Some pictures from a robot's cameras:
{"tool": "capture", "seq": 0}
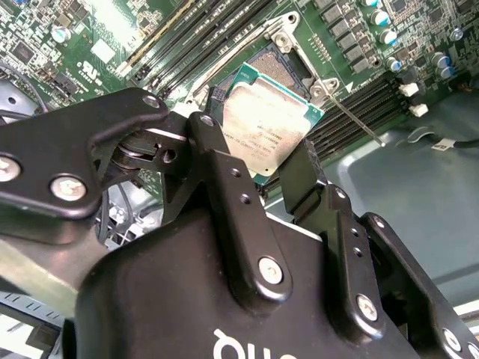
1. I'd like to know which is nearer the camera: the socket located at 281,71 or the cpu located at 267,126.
The cpu
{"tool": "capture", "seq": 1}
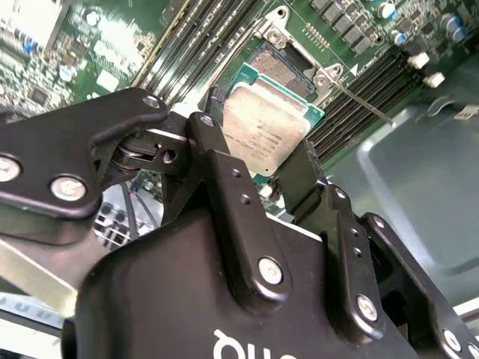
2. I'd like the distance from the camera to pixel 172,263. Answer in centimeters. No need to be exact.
6cm
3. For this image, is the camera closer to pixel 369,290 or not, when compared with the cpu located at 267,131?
Yes
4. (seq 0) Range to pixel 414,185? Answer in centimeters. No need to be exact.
20cm
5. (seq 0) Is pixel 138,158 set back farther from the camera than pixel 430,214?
No
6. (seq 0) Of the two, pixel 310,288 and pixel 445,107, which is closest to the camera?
Pixel 310,288
